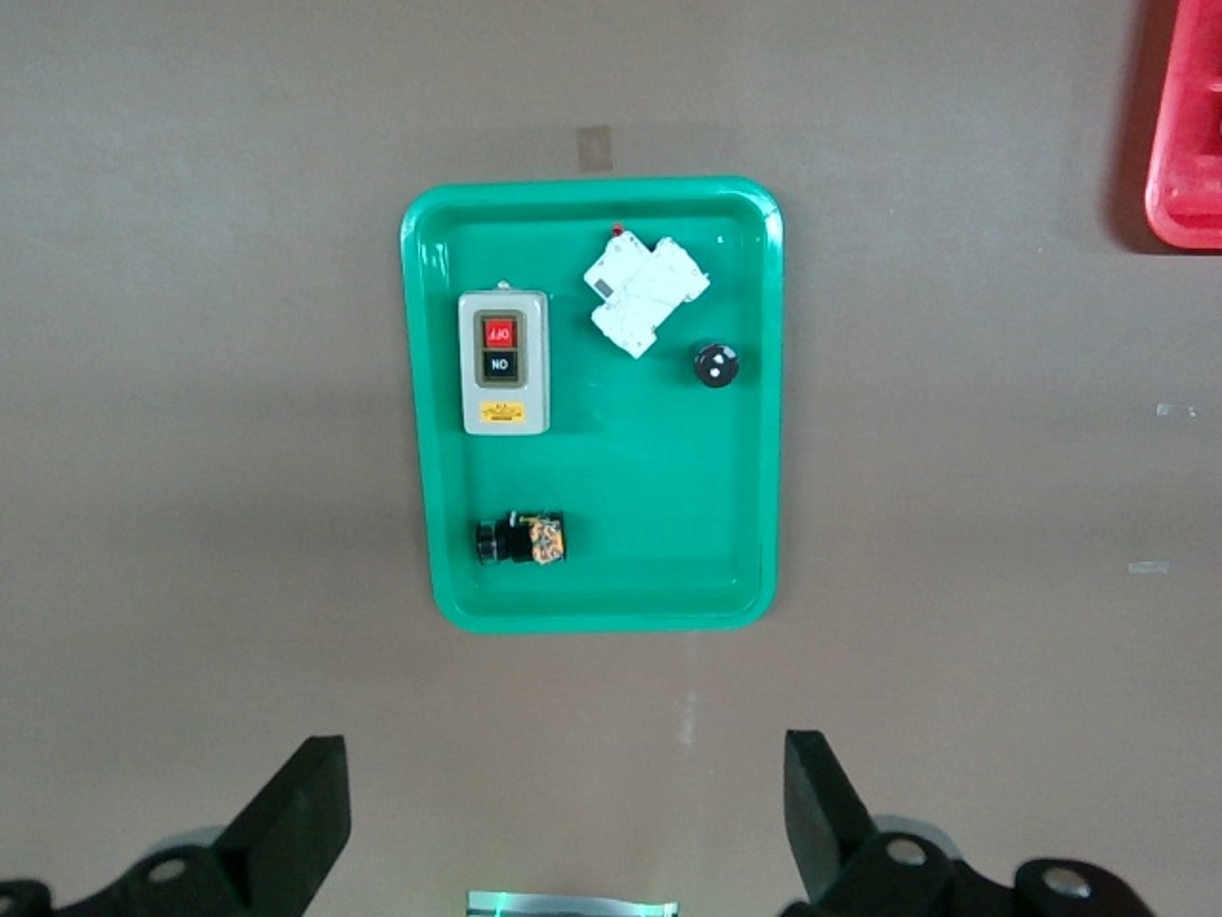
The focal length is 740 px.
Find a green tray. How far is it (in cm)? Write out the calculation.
Position in the image: (659, 467)
Opposite edges: (590, 180), (601, 629)
Size in the image = sqrt((601 - 590)^2 + (629 - 180)^2) = 449 px
Physical size: about 33.1 cm
Distance = focal length * physical size / size in the image = 740 * 33.1 / 449 = 54.6 cm
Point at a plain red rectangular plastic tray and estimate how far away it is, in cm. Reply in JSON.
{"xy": [1186, 163], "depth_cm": 50.9}
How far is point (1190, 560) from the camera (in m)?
0.583
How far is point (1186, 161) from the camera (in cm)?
50.8
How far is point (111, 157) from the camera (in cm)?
52.3
